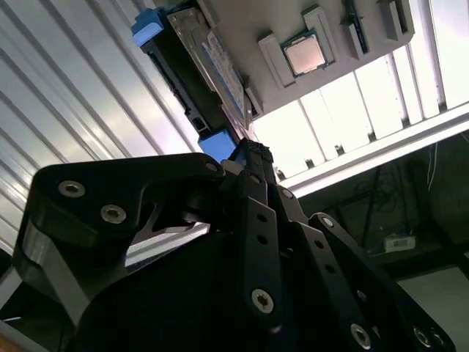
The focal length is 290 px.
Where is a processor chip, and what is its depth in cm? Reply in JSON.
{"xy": [303, 53], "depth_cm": 28.4}
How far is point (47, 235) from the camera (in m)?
0.071
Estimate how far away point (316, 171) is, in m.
0.377
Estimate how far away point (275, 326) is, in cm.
6.0
